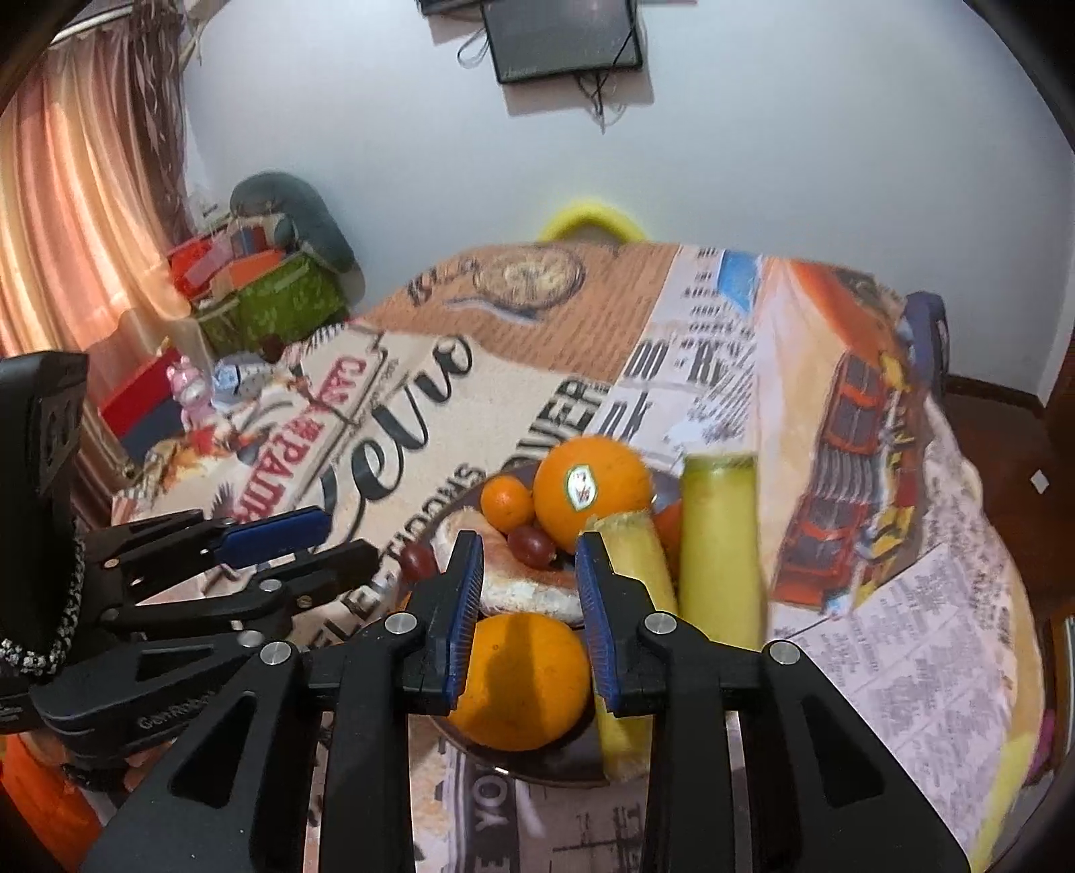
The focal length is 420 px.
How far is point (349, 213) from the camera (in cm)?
125.7
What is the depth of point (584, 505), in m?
0.195
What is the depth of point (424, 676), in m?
0.068
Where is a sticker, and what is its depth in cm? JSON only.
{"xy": [580, 486], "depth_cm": 19.9}
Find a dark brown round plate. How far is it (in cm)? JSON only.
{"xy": [569, 762], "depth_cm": 13.8}
